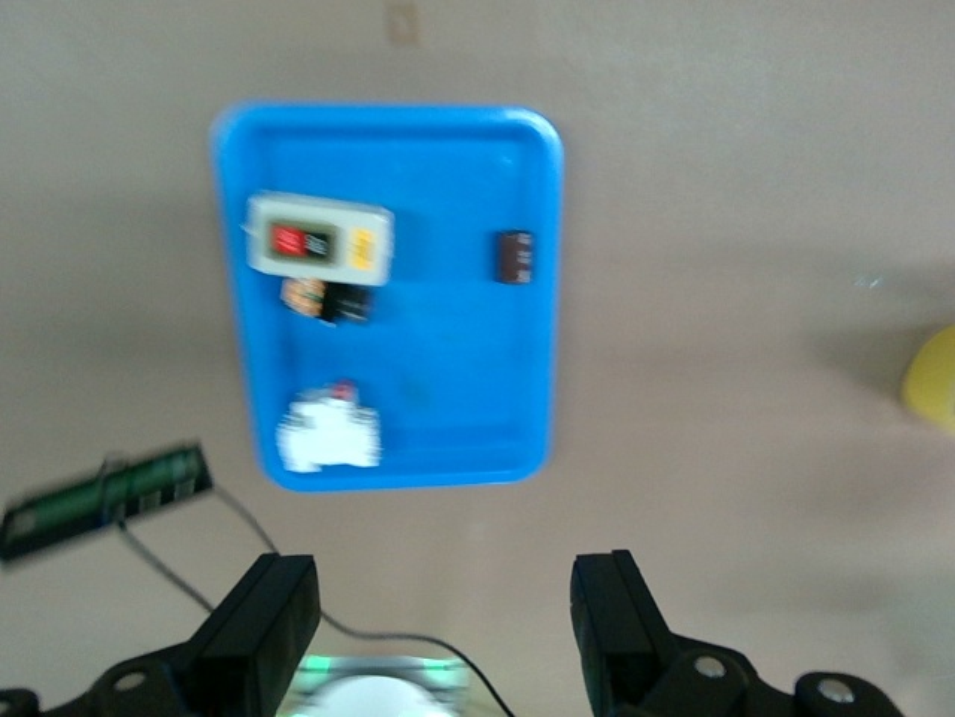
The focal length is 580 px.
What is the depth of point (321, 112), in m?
0.429
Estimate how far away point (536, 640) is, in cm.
67.6
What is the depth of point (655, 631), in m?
0.133
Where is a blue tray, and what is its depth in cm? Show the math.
Location: (521, 165)
Endpoints: (388, 106), (388, 489)
Apparent size = 489 - 106 = 383 px
Physical size ≈ 33.0 cm
Distance = focal length · physical size / apparent size = 580 · 33.0 / 383 = 50.0 cm
